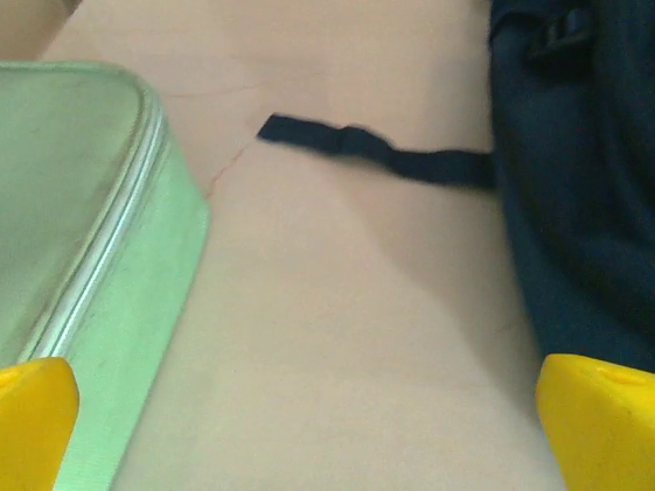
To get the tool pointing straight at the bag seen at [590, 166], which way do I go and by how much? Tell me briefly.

12.5 cm right and 0.4 cm up.

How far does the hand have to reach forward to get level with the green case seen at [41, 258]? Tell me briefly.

About 7.3 cm, forward only.

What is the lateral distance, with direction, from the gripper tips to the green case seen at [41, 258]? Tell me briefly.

Around 9.6 cm left.

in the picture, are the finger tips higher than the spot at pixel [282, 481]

Yes.

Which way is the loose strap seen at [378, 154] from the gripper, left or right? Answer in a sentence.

I'm going with right.

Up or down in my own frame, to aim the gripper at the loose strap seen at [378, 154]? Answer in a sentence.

It's down.

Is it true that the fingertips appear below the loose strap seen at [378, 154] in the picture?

Yes.

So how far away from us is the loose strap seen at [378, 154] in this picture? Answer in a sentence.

It's about 29.5 cm away.

